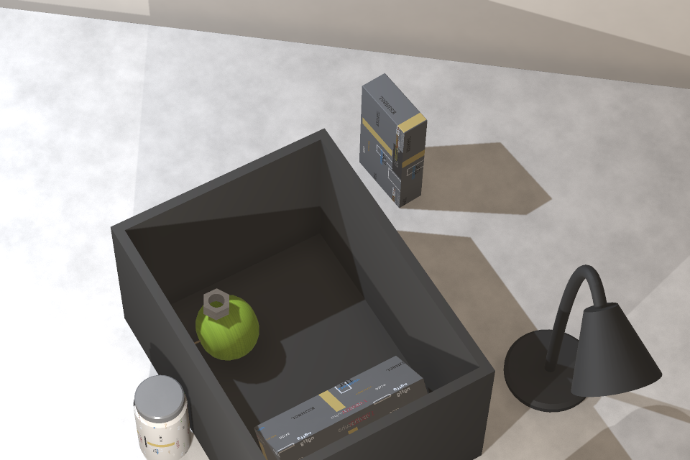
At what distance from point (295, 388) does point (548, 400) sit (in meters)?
0.324

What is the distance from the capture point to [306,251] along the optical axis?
266.1cm

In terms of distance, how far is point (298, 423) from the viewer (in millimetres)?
2430

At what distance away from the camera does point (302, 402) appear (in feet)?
8.099

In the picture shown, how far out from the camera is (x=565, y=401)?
252.7cm

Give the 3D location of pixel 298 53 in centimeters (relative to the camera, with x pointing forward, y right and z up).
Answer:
(284.5, -6.6, 25.2)

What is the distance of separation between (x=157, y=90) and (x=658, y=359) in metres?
0.796

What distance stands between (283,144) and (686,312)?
59.8 centimetres

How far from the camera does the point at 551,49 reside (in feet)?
9.276

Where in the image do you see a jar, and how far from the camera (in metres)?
(162, 418), 2.389 metres

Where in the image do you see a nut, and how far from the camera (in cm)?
[213,310], 249.0 cm

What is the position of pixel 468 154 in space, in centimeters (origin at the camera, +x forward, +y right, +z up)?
(275.5, 17.1, 10.5)

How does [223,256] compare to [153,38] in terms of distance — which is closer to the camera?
[223,256]

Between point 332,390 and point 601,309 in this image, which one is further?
point 332,390

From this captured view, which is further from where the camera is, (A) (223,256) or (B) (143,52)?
(B) (143,52)

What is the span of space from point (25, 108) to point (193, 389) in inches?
23.57

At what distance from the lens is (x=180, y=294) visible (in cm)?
260.6

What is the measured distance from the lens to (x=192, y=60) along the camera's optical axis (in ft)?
9.305

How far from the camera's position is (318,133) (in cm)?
250.0
